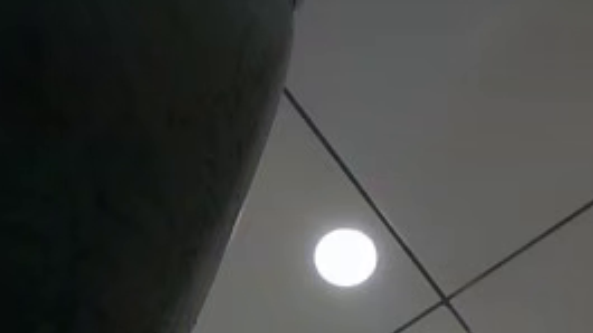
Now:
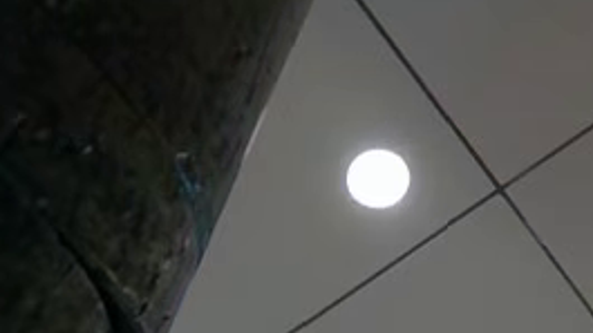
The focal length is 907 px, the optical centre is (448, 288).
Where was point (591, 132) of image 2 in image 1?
[534, 245]
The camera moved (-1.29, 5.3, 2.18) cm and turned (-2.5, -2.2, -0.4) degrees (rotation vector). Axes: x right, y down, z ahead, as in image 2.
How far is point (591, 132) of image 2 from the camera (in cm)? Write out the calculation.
Match in image 1: (534, 245)
Lens distortion: small
With the camera's turn undone = (534, 245) rotated by (2.5, 2.2, 0.4) degrees = (570, 206)
Shift in y = 206 - 132 = 74 px
Pixels from centre = 206 - 288 = -82 px
Depth = (focal length × move down - pixels from centre × move ahead) / shift = (907 × 5.3 - (-82) × 2.18) / 74 = (4807.1 - (-178.76)) / 74 = 4985.86 / 74 = 67.4 cm
